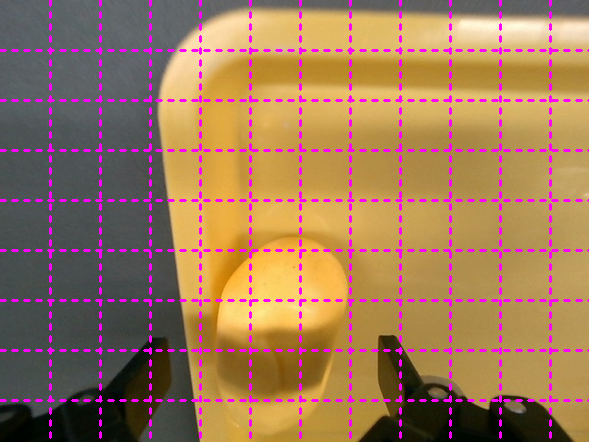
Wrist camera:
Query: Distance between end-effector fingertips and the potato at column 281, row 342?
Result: That's about 2.1 cm.
